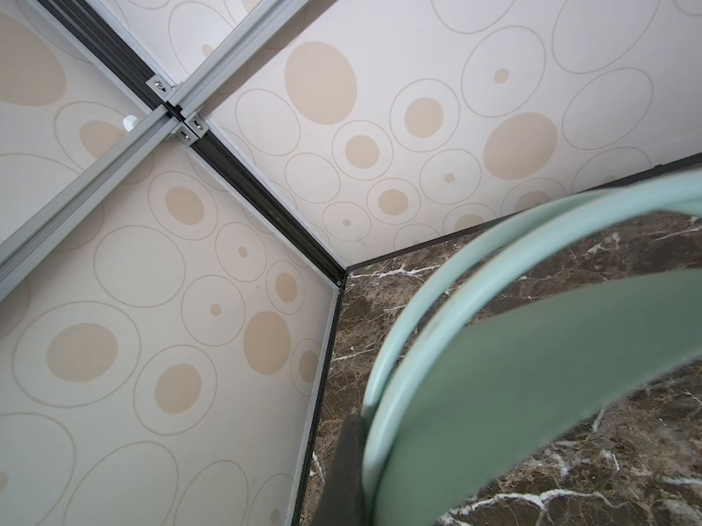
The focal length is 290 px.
[request] With the point at <331, 488> as zero, what's the depth of the point at <299, 341>? Answer in a sentence.
[reply] The front-to-back separation from the point at <331, 488> back to the point at <299, 341> is 539 millimetres.
[request] Can you see whether the point at <583, 79> or the point at <244, 278> is farther from the camera? Answer in a sentence.
[reply] Between the point at <244, 278> and the point at <583, 79>, the one that lies farther from the camera is the point at <244, 278>.
[request] Can you tell how far the point at <546, 146> is from the camera? Answer in a sentence.
[reply] The point at <546, 146> appears at a camera distance of 433 millimetres.
[request] Tell me the distance from the viewpoint to the point at <557, 111>. Answer in a sentence.
[reply] The point at <557, 111> lies at roughly 395 millimetres from the camera.
[request] what is distance of the point at <548, 50> to the camera
Answer in a sentence.
[reply] Measured from the camera, the point at <548, 50> is 349 millimetres away.
